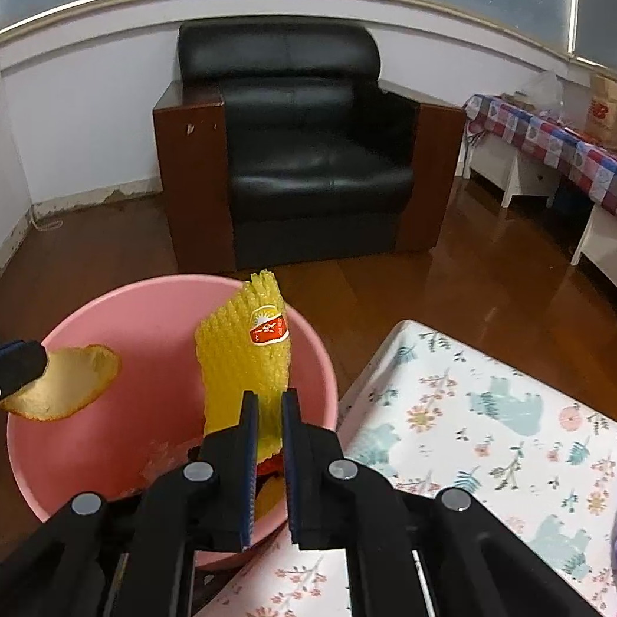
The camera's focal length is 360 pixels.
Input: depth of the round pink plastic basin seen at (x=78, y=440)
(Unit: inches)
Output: 10.6
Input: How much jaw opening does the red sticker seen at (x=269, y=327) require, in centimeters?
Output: 1.5
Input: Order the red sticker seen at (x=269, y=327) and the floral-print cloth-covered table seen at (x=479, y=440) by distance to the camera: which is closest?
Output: red sticker
